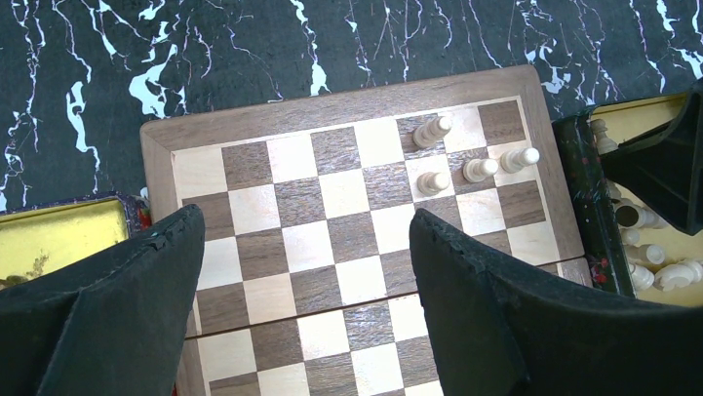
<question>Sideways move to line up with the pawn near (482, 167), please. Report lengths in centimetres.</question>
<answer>11.4 to the right</answer>
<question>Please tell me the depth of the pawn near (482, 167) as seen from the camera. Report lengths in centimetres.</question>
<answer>27.6</answer>
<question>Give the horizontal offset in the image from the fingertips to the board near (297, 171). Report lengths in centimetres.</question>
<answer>0.7 to the left</answer>
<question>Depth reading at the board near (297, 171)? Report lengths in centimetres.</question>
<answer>28.6</answer>
